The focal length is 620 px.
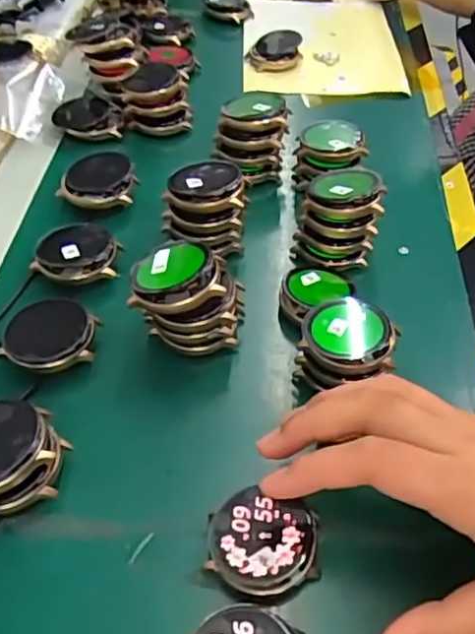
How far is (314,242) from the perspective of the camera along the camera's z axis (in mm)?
366

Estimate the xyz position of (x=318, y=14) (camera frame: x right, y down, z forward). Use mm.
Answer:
(85, -319, 635)

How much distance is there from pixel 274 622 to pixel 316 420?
0.252 ft

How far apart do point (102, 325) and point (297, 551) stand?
0.513 feet

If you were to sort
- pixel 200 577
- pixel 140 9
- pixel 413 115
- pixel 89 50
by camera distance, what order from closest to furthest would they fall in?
pixel 200 577
pixel 89 50
pixel 413 115
pixel 140 9

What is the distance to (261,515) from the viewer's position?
270 millimetres

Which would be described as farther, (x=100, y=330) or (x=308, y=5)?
(x=308, y=5)

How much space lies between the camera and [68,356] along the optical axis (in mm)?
320

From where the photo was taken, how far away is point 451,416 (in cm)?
25.1

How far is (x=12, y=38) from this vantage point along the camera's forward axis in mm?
543

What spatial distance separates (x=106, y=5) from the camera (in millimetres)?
620

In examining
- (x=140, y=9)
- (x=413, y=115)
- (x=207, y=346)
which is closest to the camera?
(x=207, y=346)

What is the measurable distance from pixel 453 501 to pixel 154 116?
1.158 feet

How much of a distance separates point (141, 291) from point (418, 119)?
362 mm

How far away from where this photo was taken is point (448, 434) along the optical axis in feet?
0.79

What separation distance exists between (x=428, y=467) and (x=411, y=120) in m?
0.41

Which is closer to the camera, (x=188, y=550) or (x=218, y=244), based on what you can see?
(x=188, y=550)

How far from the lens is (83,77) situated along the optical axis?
499 millimetres

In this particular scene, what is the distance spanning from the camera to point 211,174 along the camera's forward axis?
0.36 m

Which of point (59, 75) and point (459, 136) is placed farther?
point (459, 136)

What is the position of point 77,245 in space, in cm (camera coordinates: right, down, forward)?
(-9.1, -4.1, 36.6)

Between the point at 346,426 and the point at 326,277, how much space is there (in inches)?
5.28

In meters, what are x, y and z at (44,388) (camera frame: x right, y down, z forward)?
(-0.097, 0.036, 0.331)
